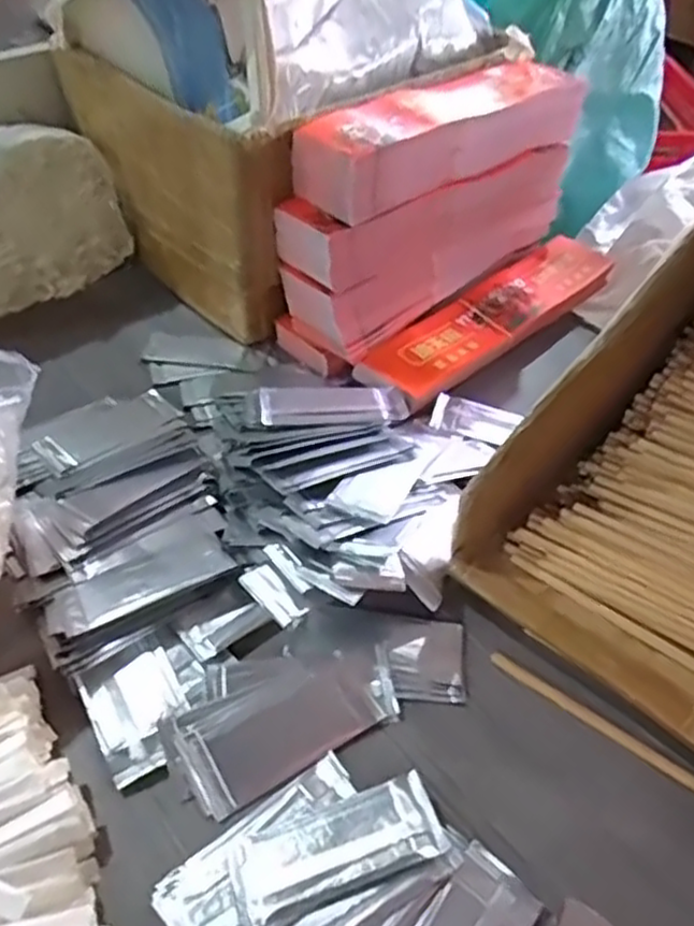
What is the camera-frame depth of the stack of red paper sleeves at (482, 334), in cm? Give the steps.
Opposite edges: (371, 385), (585, 244)
Actual span across the line of sight ≈ 26.7 cm
Span in the image = √((585 - 371)² + (385 - 244)²) = 256 px
Focal length ≈ 740 px
Depth = focal length · actual span / span in the image = 740 · 26.7 / 256 = 77.2 cm
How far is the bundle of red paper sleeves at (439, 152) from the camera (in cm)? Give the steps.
Opposite edges: (293, 190), (581, 79)
Actual span across the line of sight ≈ 29.7 cm
Span in the image = √((581 - 293)² + (190 - 79)²) = 309 px
Depth = focal length · actual span / span in the image = 740 · 29.7 / 309 = 71.1 cm
